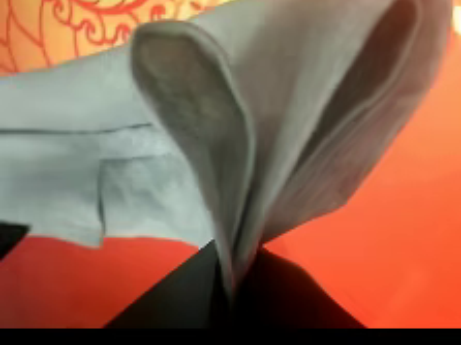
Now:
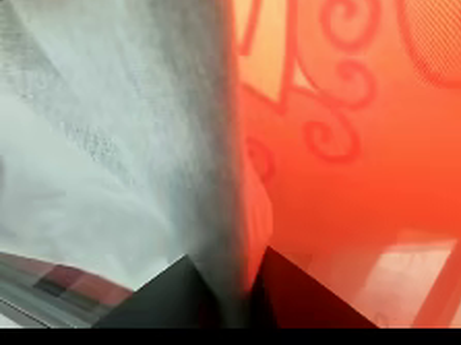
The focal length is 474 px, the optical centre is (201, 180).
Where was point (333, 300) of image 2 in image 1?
on the gripper
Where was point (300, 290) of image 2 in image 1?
on the gripper
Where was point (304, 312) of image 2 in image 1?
on the gripper
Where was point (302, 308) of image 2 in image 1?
on the gripper
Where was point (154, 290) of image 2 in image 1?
on the gripper
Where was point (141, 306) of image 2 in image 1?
on the gripper
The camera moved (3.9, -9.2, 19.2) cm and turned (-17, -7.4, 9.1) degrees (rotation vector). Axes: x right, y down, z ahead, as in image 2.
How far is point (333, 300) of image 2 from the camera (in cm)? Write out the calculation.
Match in image 1: it moves with the camera, so can't triangulate
Estimated depth ≈ 11.7 cm
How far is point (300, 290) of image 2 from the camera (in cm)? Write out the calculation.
Match in image 1: it moves with the camera, so can't triangulate
Estimated depth ≈ 12.4 cm
